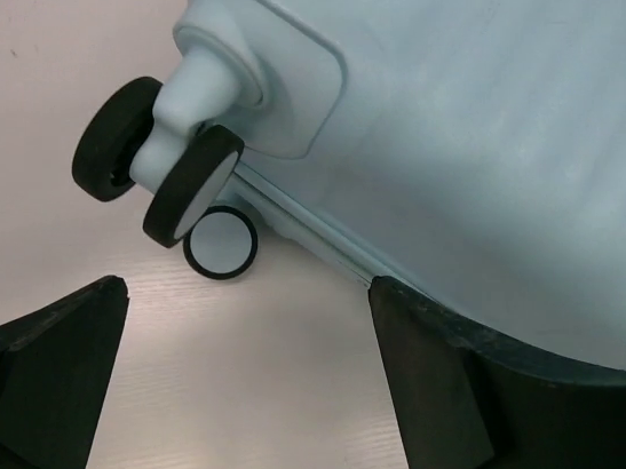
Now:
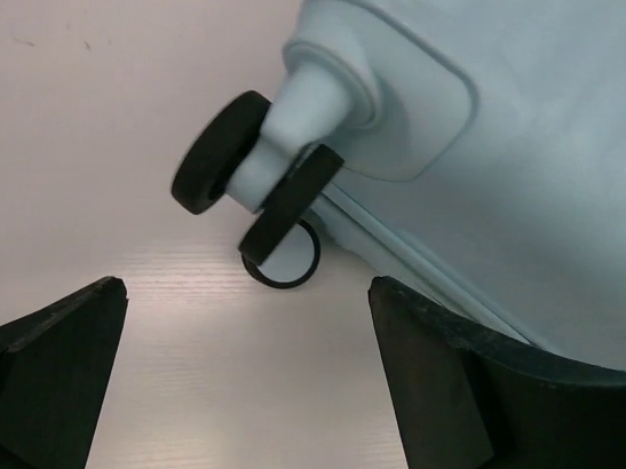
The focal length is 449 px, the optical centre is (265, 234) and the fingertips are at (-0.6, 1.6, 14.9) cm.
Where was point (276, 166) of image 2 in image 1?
[172, 147]
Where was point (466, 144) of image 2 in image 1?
[342, 115]
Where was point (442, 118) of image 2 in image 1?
[318, 91]
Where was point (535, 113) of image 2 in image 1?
[404, 83]
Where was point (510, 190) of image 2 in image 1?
[392, 157]
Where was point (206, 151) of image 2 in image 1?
[100, 135]
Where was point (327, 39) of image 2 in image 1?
[208, 21]
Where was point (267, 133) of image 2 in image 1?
[156, 113]
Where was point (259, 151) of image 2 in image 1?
[155, 134]
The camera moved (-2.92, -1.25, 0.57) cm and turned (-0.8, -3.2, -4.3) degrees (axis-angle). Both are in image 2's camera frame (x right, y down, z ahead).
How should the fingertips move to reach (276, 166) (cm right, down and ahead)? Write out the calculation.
Match in image 1: (172, 147)
Lens distortion: small
Without the rotation = (172, 147) rotated by (0.8, 3.2, 4.3) degrees = (205, 136)
Shift in x = 205 − 276 = -71 px
Pixels from centre = 205 − 265 = -60 px
Depth = (focal length × move right − pixels from centre × move ahead) / shift = (449 × (-2.92) − (-60) × 0.57) / (-71) = (-1311.08 − (-34.2)) / (-71) = -1276.88 / (-71) = 18.0 cm
Right of the camera = (x − centre x) × depth / focal length = (276 − 265) × 18.0 / 449 = 0.4 cm
Down from the camera = (y − centre y) × depth / focal length = (166 − 234) × 18.0 / 449 = -2.7 cm
Offset = (right, down, depth) − fingertips = (0.4, -2.7, 18.0) − (-0.6, 1.6, 14.9) = (1.0, -4.3, 3.1) cm
Between the fingers? no
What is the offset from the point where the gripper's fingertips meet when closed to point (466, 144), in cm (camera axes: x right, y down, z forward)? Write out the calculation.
Match in image 1: (342, 115)
Lens distortion: small
Without the rotation = (342, 115) rotated by (0.8, 3.2, 4.3) degrees = (378, 114)
Shift in x = 378 − 466 = -88 px
Pixels from centre = 378 − 265 = 113 px
Depth = (focal length × move right − pixels from centre × move ahead) / shift = (449 × (-2.92) − 113 × 0.57) / (-88) = (-1311.08 − 64.41) / (-88) = -1375.49 / (-88) = 15.6 cm
Right of the camera = (x − centre x) × depth / focal length = (466 − 265) × 15.6 / 449 = 7.0 cm
Down from the camera = (y − centre y) × depth / focal length = (144 − 234) × 15.6 / 449 = -3.1 cm
Offset = (right, down, depth) − fingertips = (7.0, -3.1, 15.6) − (-0.6, 1.6, 14.9) = (7.6, -4.7, 0.7) cm
Between the fingers? no
